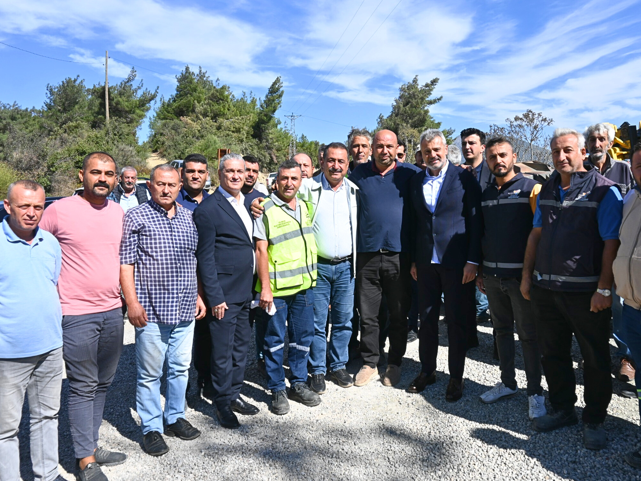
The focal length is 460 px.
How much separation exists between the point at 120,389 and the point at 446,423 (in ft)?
10.7

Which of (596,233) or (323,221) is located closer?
(596,233)

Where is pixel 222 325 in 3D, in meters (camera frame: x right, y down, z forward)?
(-0.83, 0.73, 3.98)

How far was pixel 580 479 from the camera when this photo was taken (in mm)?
2981

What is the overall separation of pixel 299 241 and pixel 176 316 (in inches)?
50.9

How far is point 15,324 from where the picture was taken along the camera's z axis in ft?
9.25

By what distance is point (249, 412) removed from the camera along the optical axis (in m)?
4.20

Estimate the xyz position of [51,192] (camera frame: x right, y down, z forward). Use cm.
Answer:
(-1198, -214, 2109)

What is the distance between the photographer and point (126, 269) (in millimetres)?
3377

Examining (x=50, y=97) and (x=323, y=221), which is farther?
(x=50, y=97)

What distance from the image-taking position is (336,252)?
4.48 m

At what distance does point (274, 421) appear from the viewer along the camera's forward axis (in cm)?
405

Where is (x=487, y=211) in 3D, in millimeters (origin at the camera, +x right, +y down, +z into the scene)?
(1492, -262, 4033)

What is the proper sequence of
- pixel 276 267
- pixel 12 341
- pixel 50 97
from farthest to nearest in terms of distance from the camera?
pixel 50 97 > pixel 276 267 > pixel 12 341

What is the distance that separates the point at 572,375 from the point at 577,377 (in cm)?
111

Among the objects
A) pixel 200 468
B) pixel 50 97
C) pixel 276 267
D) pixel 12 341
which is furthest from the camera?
pixel 50 97

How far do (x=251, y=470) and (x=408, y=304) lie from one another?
2.21m

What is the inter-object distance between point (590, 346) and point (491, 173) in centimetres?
203

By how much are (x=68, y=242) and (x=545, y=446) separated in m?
3.74

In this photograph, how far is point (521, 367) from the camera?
4.92m

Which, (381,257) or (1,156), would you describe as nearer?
(381,257)

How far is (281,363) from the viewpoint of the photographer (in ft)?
14.0

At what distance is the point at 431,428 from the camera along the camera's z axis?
377 centimetres
